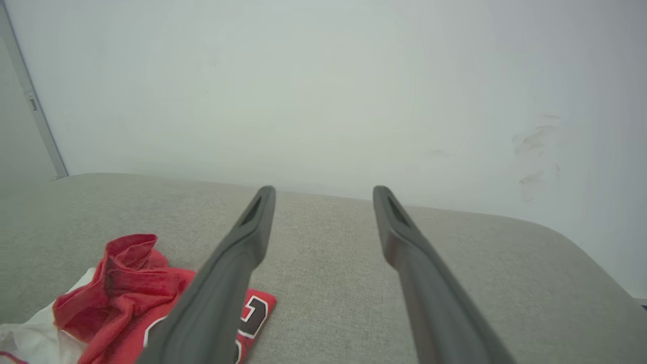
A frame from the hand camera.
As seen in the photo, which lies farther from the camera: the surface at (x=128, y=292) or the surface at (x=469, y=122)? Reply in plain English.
The surface at (x=469, y=122) is further.
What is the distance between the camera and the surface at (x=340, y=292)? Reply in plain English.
Somewhere near 27.0 centimetres.
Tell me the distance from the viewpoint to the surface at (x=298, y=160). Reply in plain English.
The camera is 65.7 centimetres from the surface at (x=298, y=160).
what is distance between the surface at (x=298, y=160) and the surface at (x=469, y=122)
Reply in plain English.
Somewhere around 41.0 centimetres.
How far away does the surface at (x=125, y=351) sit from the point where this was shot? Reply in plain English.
18.2 centimetres from the camera.
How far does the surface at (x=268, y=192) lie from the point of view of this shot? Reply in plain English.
That's 10.2 centimetres.
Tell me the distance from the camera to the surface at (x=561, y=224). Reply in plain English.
It's roughly 56.0 centimetres from the lens.
